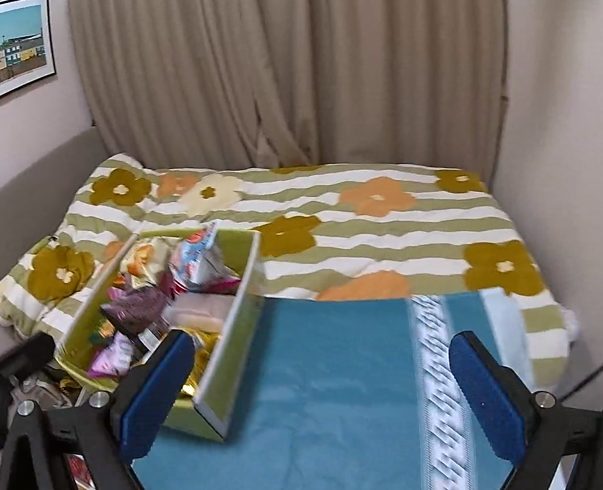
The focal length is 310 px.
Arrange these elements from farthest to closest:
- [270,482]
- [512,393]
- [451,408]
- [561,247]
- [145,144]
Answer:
1. [145,144]
2. [561,247]
3. [451,408]
4. [270,482]
5. [512,393]

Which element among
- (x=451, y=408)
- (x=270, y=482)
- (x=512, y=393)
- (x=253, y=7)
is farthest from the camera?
(x=253, y=7)

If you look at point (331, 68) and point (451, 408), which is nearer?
point (451, 408)

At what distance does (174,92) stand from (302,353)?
142.1 cm

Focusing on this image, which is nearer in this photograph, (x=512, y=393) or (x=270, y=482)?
(x=512, y=393)

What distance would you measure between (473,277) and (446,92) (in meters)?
0.952

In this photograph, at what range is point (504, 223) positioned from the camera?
0.867m

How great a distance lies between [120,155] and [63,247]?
640 millimetres

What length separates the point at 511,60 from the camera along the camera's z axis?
92.5cm

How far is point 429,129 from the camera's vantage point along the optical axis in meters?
1.297

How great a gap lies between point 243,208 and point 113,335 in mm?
806

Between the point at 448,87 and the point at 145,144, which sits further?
the point at 145,144

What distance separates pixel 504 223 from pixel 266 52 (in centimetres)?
117.6

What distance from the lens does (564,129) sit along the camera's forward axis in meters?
0.678

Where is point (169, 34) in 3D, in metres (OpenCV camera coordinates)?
(-0.651, -1.004, 1.100)

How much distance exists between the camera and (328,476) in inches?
11.18

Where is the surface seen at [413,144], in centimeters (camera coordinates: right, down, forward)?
(54.0, -49.0, 134.7)

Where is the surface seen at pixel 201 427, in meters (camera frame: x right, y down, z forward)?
(-0.125, 0.220, 0.307)

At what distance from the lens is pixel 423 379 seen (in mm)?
369

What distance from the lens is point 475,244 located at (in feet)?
2.687

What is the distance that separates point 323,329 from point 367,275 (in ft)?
1.206

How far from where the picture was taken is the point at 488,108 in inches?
43.71

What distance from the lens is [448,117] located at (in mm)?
1250
